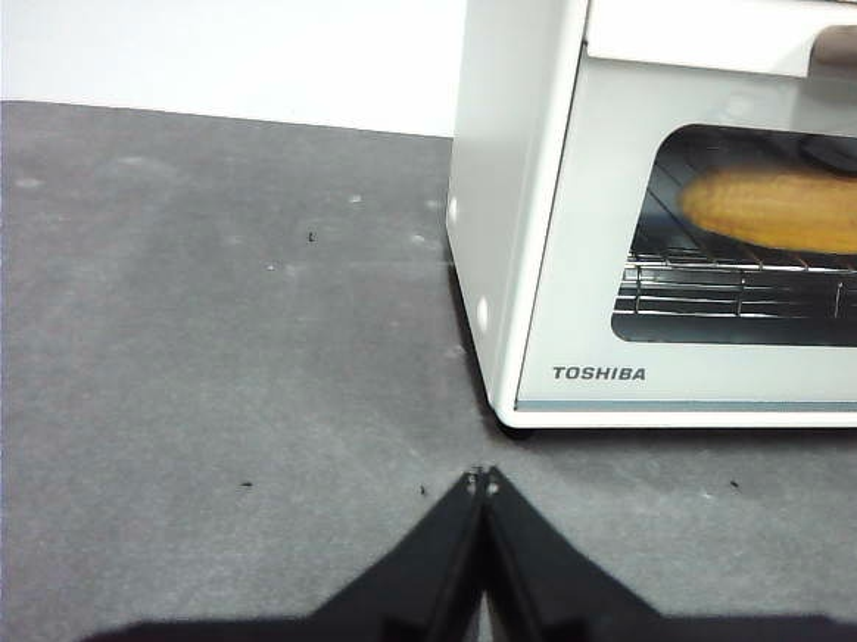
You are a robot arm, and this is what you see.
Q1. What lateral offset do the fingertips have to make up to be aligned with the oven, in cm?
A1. Right by 2.1 centimeters.

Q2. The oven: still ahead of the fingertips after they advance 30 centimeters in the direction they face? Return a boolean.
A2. False

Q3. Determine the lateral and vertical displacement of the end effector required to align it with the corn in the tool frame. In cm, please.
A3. Right by 12.6 centimeters / up by 3.2 centimeters.

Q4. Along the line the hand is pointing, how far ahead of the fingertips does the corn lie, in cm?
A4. 15.2 centimeters.

